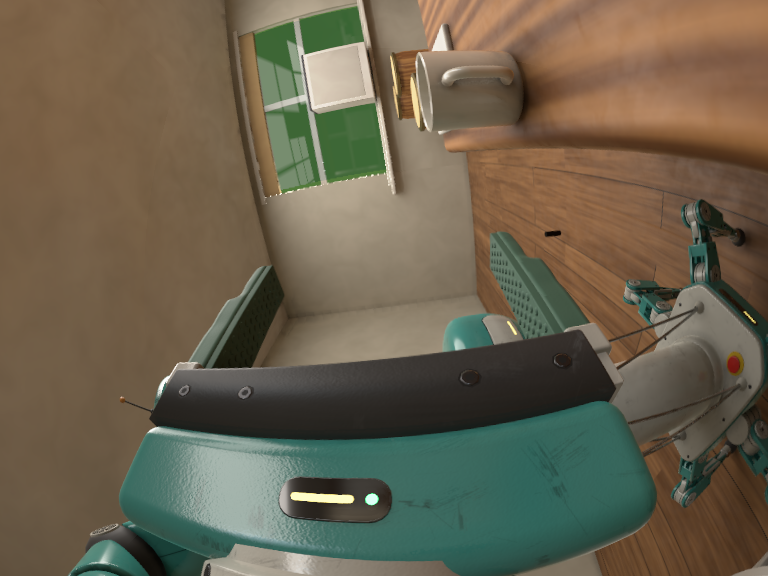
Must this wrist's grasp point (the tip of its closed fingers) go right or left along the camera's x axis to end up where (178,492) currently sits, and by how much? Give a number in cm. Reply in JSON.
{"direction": "left", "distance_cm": 3.9}

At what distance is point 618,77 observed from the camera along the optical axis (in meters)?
0.108

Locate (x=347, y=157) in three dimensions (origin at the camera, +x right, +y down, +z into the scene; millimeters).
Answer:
(-461, -1649, 3608)

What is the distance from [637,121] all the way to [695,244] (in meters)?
0.605

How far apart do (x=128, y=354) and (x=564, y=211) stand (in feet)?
9.019

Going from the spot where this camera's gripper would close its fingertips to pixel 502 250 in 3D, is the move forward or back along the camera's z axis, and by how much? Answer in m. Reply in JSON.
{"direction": "back", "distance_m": 0.028}

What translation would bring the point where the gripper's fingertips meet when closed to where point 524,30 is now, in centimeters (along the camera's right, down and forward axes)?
(12.8, -22.1, 3.3)

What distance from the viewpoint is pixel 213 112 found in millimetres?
2600

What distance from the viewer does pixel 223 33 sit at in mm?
2552

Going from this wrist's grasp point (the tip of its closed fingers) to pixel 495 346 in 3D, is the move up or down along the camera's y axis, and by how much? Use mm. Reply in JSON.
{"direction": "down", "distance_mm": 24}

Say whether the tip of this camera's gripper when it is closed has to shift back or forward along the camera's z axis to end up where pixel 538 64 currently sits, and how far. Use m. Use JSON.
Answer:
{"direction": "forward", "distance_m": 0.037}

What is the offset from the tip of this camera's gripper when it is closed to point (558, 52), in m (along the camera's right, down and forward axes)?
(0.133, -0.166, 0.002)

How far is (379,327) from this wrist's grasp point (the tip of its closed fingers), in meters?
3.569

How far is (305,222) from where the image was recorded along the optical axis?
370.6 centimetres

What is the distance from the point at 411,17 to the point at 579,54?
392.7cm

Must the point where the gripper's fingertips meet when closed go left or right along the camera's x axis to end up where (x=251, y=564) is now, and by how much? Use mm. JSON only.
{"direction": "left", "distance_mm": 18}

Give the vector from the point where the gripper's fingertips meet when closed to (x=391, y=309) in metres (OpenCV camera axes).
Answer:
(0.102, 0.298, 3.911)

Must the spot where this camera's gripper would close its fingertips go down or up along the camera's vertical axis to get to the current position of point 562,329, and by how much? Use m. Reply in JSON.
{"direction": "down", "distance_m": 0.024}

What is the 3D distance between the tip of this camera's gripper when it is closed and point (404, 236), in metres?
3.662

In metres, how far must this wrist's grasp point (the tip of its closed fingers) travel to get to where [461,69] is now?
0.183
